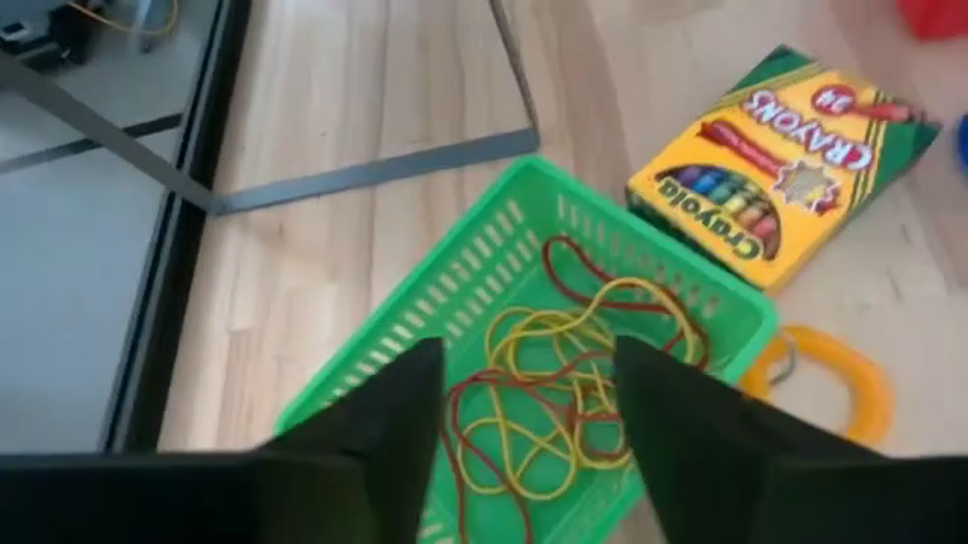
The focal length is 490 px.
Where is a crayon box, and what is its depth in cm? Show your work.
Pixel: (784, 159)
Endpoints: (722, 99), (840, 226)
Size in pixels = √((840 - 722)² + (226 - 99)²) = 173 px
True size ≈ 7.4 cm
Depth = focal length · true size / size in pixels = 490 · 7.4 / 173 = 21.0 cm
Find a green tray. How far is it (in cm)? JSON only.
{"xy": [478, 277], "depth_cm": 21.9}
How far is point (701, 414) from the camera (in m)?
0.071
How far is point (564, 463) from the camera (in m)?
0.202
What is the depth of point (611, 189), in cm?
24.7
